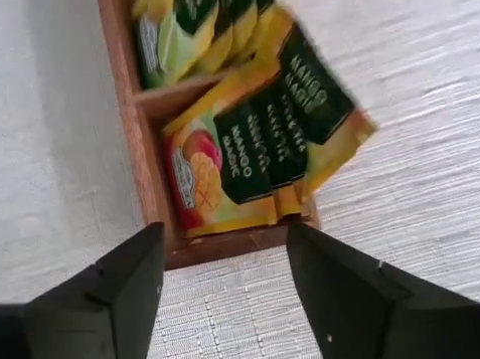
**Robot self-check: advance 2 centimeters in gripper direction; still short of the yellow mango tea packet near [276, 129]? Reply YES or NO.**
YES

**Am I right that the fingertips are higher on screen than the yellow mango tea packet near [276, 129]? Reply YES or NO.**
NO

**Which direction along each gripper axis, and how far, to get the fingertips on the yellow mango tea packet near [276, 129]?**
1.9 centimeters to the right, then 2.8 centimeters up, then 3.3 centimeters forward

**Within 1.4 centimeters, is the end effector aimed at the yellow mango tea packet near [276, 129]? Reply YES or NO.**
NO

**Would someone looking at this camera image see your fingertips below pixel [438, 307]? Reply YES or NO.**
NO

